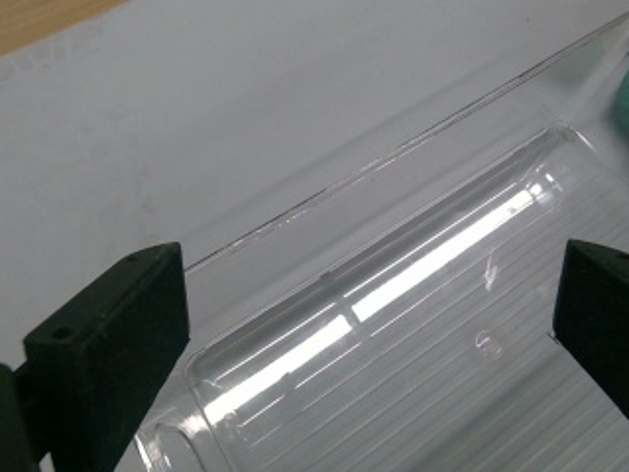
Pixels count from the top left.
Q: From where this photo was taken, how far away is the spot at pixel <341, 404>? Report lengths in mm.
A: Roughly 192mm.
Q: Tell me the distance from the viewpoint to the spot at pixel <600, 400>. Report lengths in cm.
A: Roughly 19cm.
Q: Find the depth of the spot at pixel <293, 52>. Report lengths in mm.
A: Roughly 283mm.
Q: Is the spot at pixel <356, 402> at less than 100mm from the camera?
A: No.
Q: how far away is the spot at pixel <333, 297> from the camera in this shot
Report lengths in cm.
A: Roughly 21cm.
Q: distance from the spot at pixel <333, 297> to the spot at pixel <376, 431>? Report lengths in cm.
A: Roughly 6cm.
